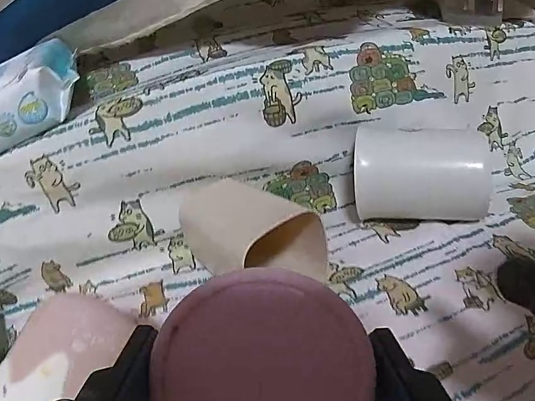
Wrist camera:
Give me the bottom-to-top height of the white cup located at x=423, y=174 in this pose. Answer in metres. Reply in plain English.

It stands 0.077 m high.

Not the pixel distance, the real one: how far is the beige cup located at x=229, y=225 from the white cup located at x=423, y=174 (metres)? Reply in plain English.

Around 0.153 m.

